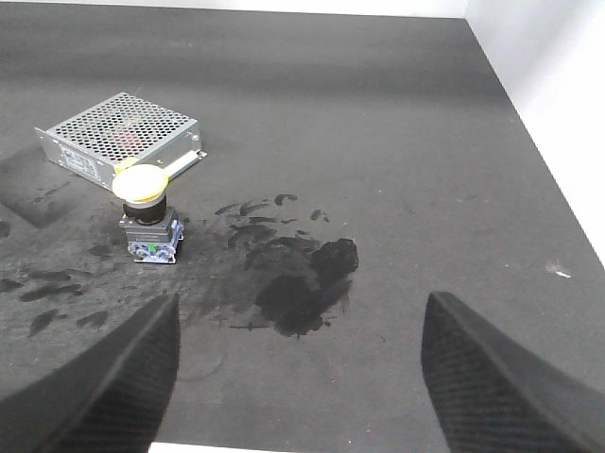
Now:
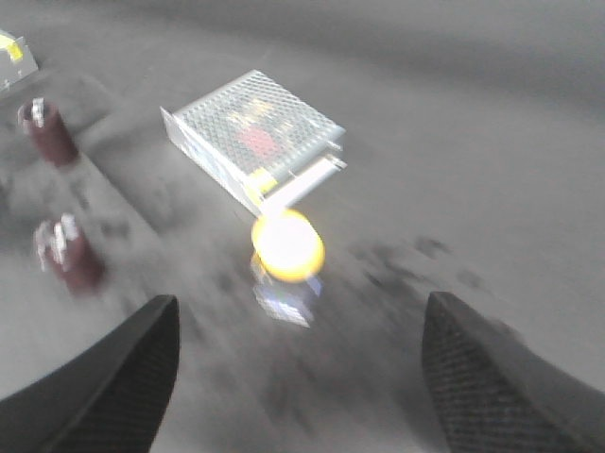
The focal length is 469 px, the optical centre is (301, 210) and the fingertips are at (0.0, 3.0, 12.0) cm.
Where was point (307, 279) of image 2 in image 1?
[169, 222]
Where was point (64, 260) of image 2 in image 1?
out of view
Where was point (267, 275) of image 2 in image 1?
[130, 216]
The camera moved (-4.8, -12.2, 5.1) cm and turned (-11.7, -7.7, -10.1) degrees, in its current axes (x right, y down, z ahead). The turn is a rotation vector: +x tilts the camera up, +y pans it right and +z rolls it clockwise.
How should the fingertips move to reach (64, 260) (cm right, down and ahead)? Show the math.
Same point in image 1: out of view, so can't triangulate
Depth by eye ~ 30.4 cm
Right of the camera ~ -15.2 cm
Down from the camera ~ 3.2 cm
Offset = (right, down, depth) - fingertips = (-15.2, 3.2, 30.4) - (0.0, 3.0, 12.0) = (-15.2, 0.2, 18.4) cm
Between the fingers? no
